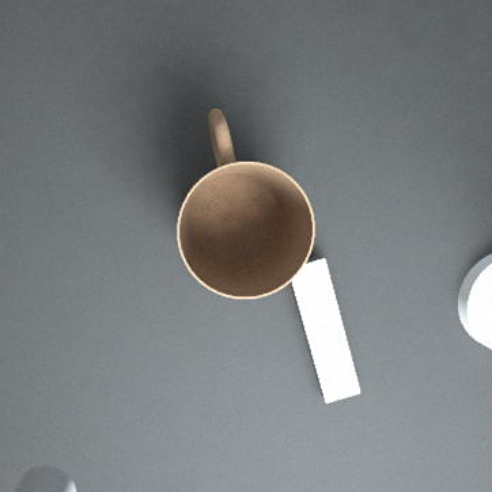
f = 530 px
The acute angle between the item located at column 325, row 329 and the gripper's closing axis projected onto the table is 70°.
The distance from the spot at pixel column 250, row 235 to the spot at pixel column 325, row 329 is 10.2 centimeters.
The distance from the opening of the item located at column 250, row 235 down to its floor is 9.2 centimeters.
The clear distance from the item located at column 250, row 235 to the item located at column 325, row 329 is 2.0 centimeters.
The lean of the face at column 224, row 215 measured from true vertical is 90°.
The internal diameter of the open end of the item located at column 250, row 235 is 8.8 centimeters.
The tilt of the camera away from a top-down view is 10°.
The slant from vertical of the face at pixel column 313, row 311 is 90°.
